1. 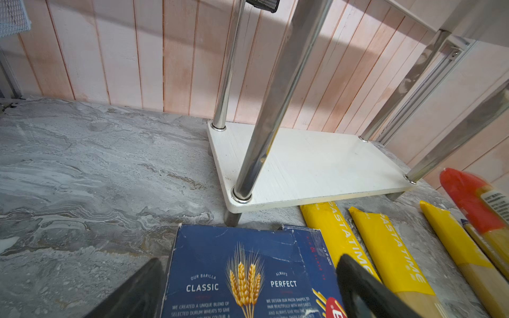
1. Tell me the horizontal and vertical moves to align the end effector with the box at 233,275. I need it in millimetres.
Left by 15 mm, down by 76 mm.
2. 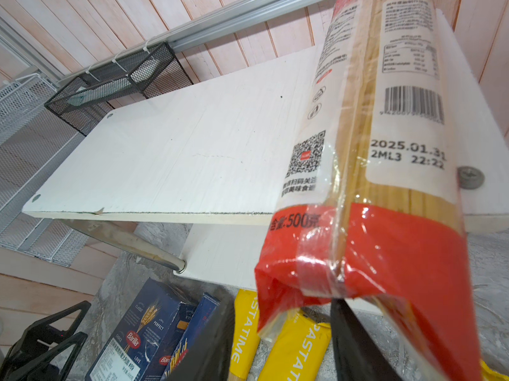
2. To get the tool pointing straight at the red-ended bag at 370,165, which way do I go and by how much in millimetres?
Right by 34 mm, up by 57 mm.
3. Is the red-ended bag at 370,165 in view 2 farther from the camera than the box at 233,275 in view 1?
Nope.
